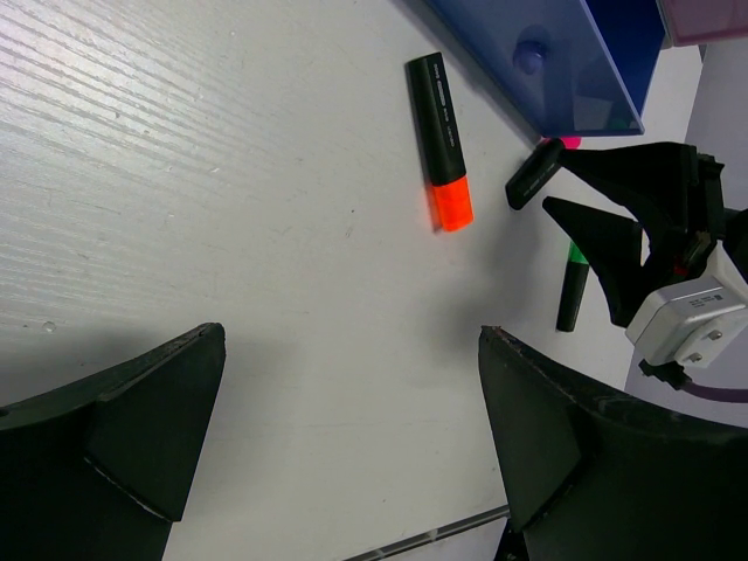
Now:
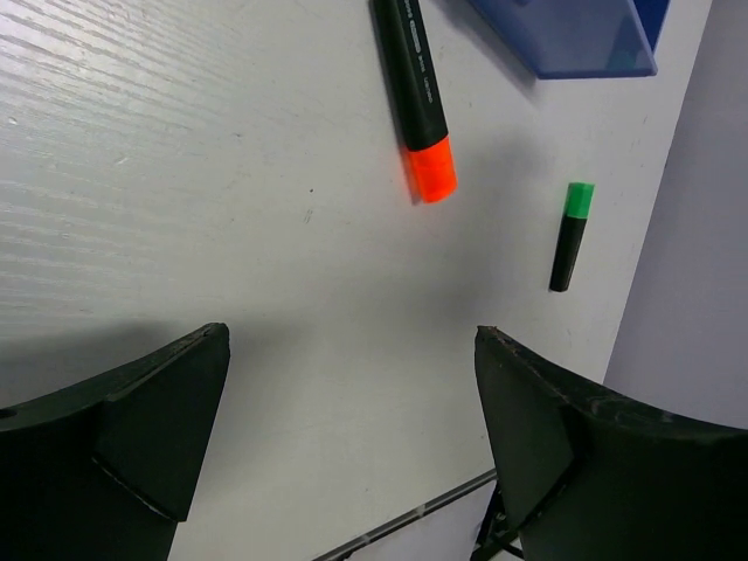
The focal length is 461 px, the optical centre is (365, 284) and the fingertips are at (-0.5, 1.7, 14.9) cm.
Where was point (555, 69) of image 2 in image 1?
[556, 127]
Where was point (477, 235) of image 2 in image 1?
[489, 267]
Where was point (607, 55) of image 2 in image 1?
[605, 118]
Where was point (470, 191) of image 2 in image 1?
[484, 226]
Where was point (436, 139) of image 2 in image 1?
[456, 177]
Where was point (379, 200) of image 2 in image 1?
[406, 226]
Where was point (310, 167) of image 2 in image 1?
[352, 191]
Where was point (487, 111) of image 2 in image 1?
[499, 160]
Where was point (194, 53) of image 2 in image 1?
[274, 94]
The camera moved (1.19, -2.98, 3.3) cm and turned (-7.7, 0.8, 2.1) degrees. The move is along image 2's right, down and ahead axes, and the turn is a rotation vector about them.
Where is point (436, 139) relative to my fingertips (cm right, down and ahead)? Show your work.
Same point in image 1: (456, 177)
Lens distortion: small
Without the rotation = (456, 177) rotated by (7.7, -0.8, -2.1) degrees = (448, 106)
Parallax in y = 106 - 139 = -33 px
Pixels from centre = 106 - 284 = -178 px
Depth = (focal length × move down - pixels from centre × move ahead) / parallax = (461 × (-2.98) - (-178) × 3.3) / (-33) = (-1373.78 - (-587.4)) / (-33) = -786.38 / (-33) = 23.8 cm
Right of the camera = (x - centre x) × depth / focal length = (436 - 365) × 23.8 / 461 = 3.7 cm
Down from the camera = (y - centre y) × depth / focal length = (139 - 284) × 23.8 / 461 = -7.5 cm
Offset = (right, down, depth) - fingertips = (3.7, -7.5, 23.8) - (-0.5, 1.7, 14.9) = (4.2, -9.2, 8.9) cm
Between the fingers? no
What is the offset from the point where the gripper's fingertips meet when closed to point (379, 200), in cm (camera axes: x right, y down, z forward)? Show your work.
Same point in image 1: (406, 226)
Lens distortion: small
Without the rotation = (406, 226) rotated by (7.7, -0.8, -2.1) degrees = (397, 160)
Parallax in y = 160 - 200 = -40 px
Pixels from centre = 160 - 284 = -124 px
Depth = (focal length × move down - pixels from centre × move ahead) / parallax = (461 × (-2.98) - (-124) × 3.3) / (-40) = (-1373.78 - (-409.2)) / (-40) = -964.58 / (-40) = 24.1 cm
Right of the camera = (x - centre x) × depth / focal length = (379 - 365) × 24.1 / 461 = 0.7 cm
Down from the camera = (y - centre y) × depth / focal length = (200 - 284) × 24.1 / 461 = -4.4 cm
Offset = (right, down, depth) - fingertips = (0.7, -4.4, 24.1) - (-0.5, 1.7, 14.9) = (1.2, -6.1, 9.2) cm
Between the fingers? no
